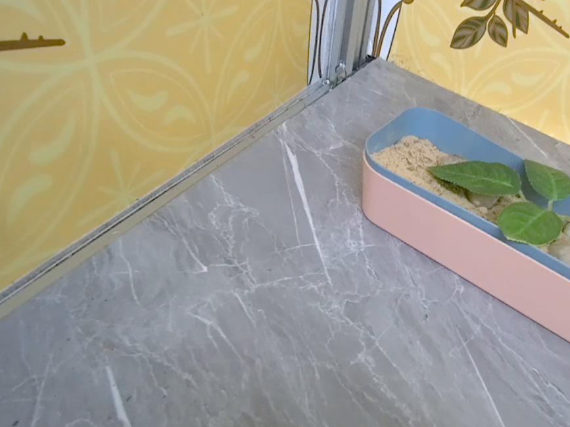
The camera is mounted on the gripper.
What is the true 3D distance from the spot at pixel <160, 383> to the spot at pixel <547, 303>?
20.8 cm
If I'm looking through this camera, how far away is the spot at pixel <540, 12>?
40.2 cm
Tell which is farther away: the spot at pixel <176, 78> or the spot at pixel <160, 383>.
the spot at pixel <176, 78>
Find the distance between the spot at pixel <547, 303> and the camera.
22.5 cm
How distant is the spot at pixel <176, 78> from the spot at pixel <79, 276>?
15.4 cm
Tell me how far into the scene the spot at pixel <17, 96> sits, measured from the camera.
27.0 cm
